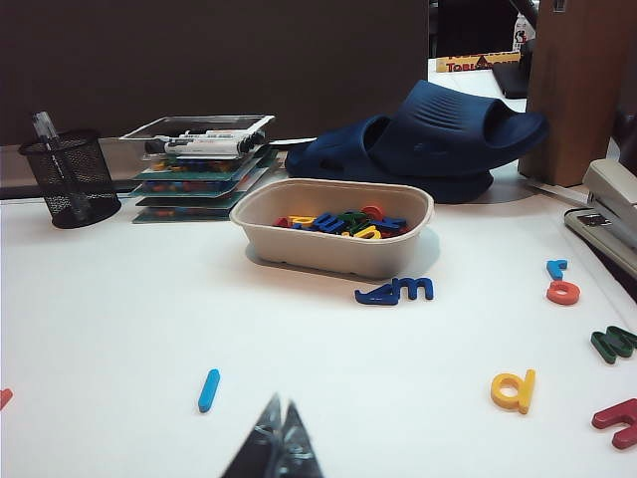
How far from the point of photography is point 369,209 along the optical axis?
1.512ft

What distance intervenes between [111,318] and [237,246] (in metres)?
0.140

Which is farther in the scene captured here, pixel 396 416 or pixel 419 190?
pixel 419 190

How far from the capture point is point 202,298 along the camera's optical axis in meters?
0.402

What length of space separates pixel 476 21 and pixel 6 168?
3259 millimetres

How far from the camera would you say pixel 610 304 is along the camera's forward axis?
1.118 ft

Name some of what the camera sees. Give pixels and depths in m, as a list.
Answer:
- matt pulp-like bowl [333,240]: 0.376 m

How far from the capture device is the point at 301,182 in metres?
0.492

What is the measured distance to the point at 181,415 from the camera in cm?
29.1

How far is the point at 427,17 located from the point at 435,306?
0.437m

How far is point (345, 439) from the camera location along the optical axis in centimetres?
26.3

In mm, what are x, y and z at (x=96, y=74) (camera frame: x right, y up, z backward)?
(-342, 244, -681)

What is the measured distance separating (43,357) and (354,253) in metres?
0.258

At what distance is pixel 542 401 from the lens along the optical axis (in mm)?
272

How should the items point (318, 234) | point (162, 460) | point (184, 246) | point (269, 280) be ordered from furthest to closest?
1. point (184, 246)
2. point (269, 280)
3. point (318, 234)
4. point (162, 460)

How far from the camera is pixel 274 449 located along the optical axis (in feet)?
0.266

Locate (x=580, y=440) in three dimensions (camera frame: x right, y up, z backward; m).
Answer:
(0.140, -0.111, -0.248)
